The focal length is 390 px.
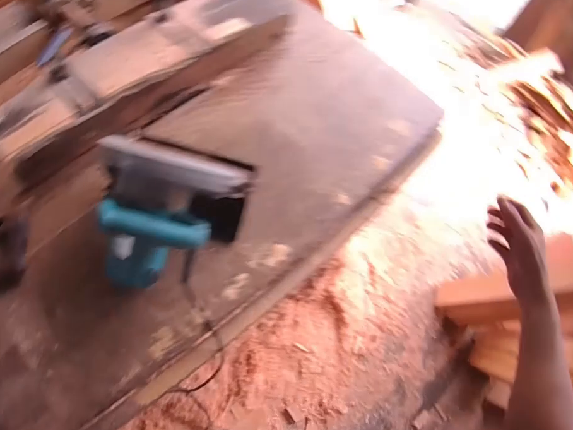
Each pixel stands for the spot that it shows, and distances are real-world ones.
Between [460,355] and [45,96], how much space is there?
69.98 inches

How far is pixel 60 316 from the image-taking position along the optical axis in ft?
1.732

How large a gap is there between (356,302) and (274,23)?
3.469 ft

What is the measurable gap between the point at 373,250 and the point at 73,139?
4.087 feet

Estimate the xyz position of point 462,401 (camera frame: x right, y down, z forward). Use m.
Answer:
(0.812, 0.767, 1.426)

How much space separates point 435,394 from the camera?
142.8 centimetres

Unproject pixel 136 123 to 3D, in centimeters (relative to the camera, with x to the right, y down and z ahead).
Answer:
(-28.5, -18.1, 69.8)

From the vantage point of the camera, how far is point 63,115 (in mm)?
689

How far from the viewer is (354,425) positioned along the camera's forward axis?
1309mm

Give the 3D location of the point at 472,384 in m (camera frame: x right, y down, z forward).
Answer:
(0.865, 0.708, 1.468)

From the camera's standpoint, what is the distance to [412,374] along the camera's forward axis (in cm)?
145.3

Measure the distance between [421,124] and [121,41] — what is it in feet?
2.387

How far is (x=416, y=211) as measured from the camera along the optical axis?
179.8 cm

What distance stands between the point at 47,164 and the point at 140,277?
31.8 centimetres

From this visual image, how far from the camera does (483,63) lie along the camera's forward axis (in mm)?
2548

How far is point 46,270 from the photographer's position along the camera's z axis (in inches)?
21.24

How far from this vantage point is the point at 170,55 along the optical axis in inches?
31.67
